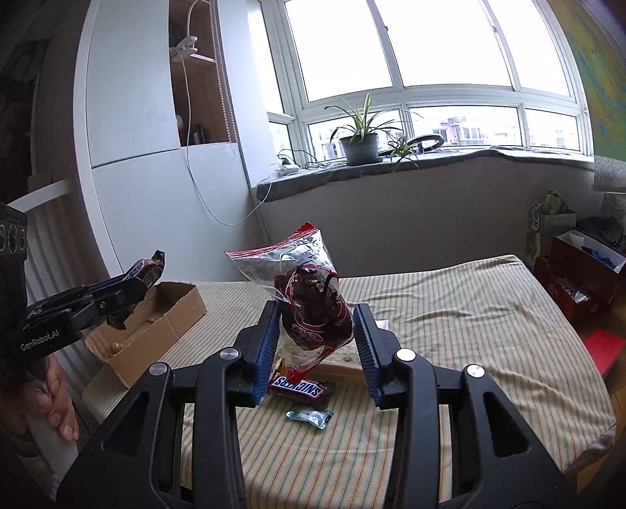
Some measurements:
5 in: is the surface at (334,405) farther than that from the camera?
Yes
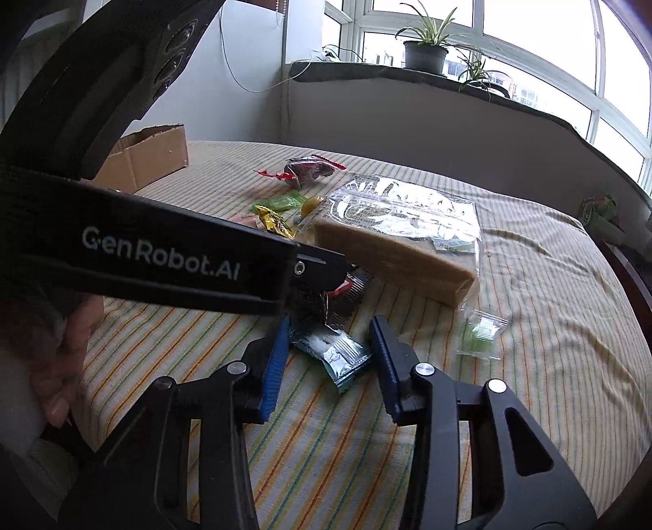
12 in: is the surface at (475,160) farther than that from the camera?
Yes
